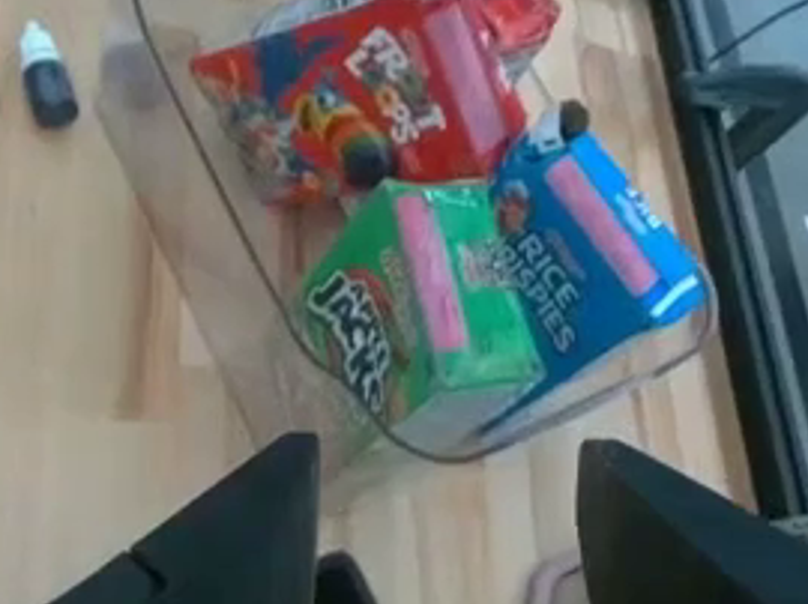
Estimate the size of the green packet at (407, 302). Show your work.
True span ≈ 8.8 cm
Endpoints: (373, 193), (453, 447)
Span in pixels = sqrt((453 - 373)^2 + (447 - 193)^2) = 266 px
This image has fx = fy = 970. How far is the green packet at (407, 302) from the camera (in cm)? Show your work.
Depth = focal length * true span / span in pixels = 970 * 8.8 / 266 = 32.1 cm
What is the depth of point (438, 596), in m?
0.40
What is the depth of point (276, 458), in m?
0.10
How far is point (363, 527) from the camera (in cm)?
39.5
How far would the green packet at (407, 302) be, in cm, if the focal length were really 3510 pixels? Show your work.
Depth = focal length * true span / span in pixels = 3510 * 8.8 / 266 = 116.1 cm
